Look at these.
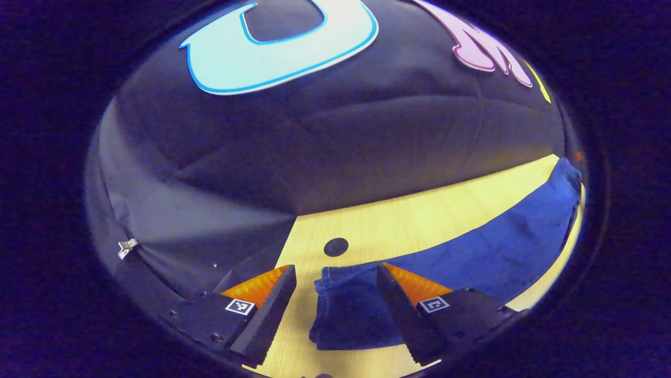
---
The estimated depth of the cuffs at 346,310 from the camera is 22.2 centimeters.
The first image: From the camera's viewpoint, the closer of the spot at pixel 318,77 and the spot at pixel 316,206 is the spot at pixel 318,77.
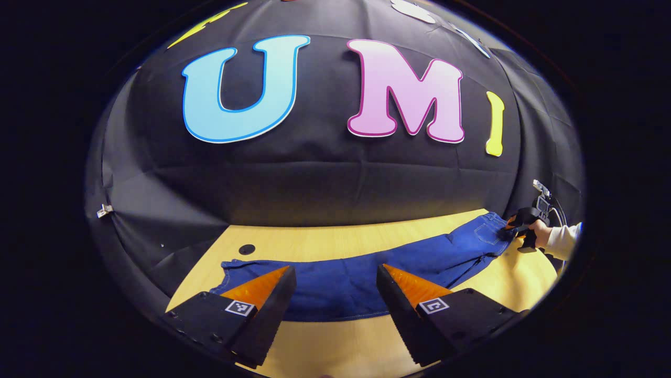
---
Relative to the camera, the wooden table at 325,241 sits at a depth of 49.5 centimeters.
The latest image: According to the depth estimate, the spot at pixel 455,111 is 34.1 centimeters from the camera.
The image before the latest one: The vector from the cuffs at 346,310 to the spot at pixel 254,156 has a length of 34.7 centimeters.
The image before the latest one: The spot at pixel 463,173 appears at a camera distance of 30.5 centimeters.
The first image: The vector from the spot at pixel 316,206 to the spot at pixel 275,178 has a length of 13.3 centimeters.
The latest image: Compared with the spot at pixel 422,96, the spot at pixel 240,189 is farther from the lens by 9.5 centimeters.
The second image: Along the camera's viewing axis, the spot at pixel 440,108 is 33.5 centimeters out.
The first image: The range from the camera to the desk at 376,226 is 36.9 centimeters.
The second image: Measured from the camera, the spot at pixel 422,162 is 42.0 centimeters away.
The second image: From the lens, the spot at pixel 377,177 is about 42.9 centimeters away.
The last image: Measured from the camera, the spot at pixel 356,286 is 33.0 centimeters away.
